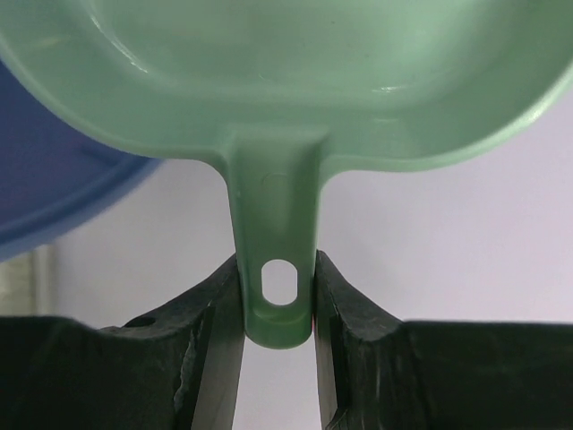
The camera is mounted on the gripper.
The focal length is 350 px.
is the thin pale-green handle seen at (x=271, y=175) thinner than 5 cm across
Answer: yes
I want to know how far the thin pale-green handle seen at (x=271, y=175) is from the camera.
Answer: 10.1 cm
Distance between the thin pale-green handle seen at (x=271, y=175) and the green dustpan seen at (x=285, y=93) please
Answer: 2.9 cm
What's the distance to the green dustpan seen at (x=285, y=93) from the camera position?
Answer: 11.2 cm
